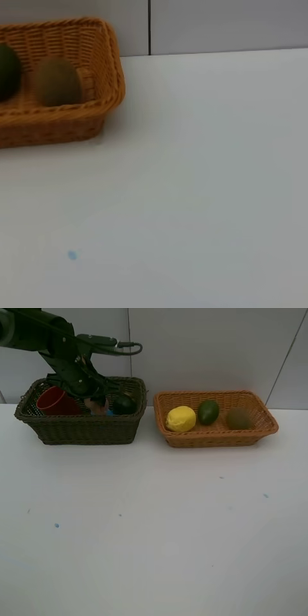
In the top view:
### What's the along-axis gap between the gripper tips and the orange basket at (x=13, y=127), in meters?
About 0.395 meters

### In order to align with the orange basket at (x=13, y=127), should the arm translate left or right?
Left

